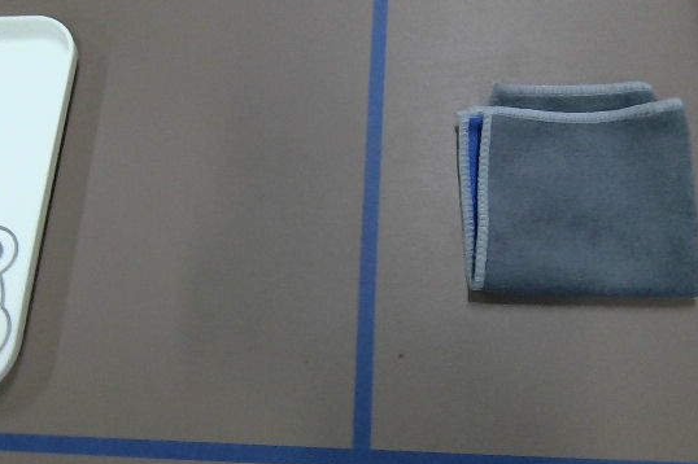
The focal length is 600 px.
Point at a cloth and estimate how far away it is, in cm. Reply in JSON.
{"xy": [579, 202], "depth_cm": 34.4}
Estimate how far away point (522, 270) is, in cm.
33.3
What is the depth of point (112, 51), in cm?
41.8
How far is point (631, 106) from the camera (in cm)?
35.9
